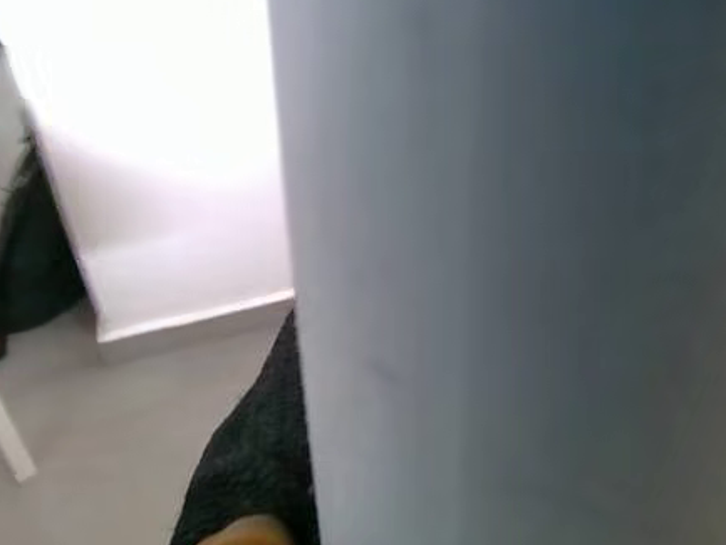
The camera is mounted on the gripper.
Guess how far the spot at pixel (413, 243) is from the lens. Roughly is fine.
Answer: Approximately 5 centimetres.
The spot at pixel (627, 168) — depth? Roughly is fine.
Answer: It's roughly 4 centimetres from the lens.
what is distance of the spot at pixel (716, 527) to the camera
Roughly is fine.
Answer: Looks like 5 centimetres.
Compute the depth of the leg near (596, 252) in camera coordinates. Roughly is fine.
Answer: It's about 5 centimetres away.
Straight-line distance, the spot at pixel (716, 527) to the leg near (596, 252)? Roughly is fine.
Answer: Roughly 3 centimetres in a straight line.
